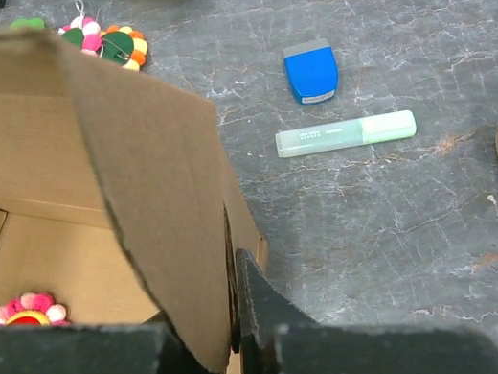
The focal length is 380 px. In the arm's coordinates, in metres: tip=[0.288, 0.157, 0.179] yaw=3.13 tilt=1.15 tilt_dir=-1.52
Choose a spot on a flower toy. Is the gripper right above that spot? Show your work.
Flower toy: pixel (32, 309)
Going straight down, the gripper lands at: (232, 257)
Offset right in the image ≈ -0.193 m
Offset up in the image ≈ -0.016 m
Image right, in the arm's axes = (cos(yaw), sin(yaw)) = (cos(3.13), sin(3.13)) = (-1.000, 0.012)
Image up, in the arm's axes = (-sin(yaw), cos(yaw)) = (-0.012, -1.000)
Move = offset right × image right + offset up × image up = -0.193 × (-1.000, 0.012) + (-0.016) × (-0.012, -1.000) = (0.193, 0.014) m
New position = tip + move = (0.288, 0.157) + (0.193, 0.014) = (0.481, 0.171) m
Length of the move = √(0.193² + 0.014²) = 0.194 m
Lined up (within 0.02 m)? 0.194 ≥ 0.02, so no
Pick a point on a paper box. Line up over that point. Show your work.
Paper box: pixel (46, 194)
Going straight down, the gripper lands at: (232, 257)
Offset right in the image ≈ -0.141 m
Offset up in the image ≈ 0.058 m
Image right, in the arm's axes = (cos(yaw), sin(yaw)) = (cos(3.13), sin(3.13)) = (-1.000, 0.012)
Image up, in the arm's axes = (-sin(yaw), cos(yaw)) = (-0.012, -1.000)
Move = offset right × image right + offset up × image up = -0.141 × (-1.000, 0.012) + 0.058 × (-0.012, -1.000) = (0.140, -0.060) m
New position = tip + move = (0.288, 0.157) + (0.140, -0.060) = (0.428, 0.097) m
Length of the move = √(0.140² + (-0.060)²) = 0.152 m
Already lined up (within 0.02 m)? 0.152 ≥ 0.02, so no
